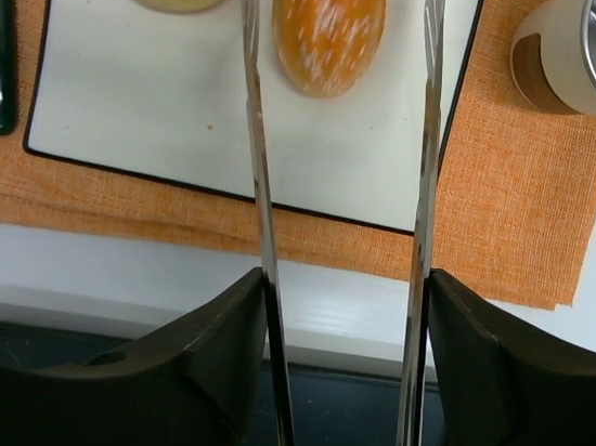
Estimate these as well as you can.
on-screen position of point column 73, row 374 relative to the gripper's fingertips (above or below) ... Below
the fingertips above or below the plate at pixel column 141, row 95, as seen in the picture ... Below
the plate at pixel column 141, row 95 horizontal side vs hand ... Left
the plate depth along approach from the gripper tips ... 114 mm
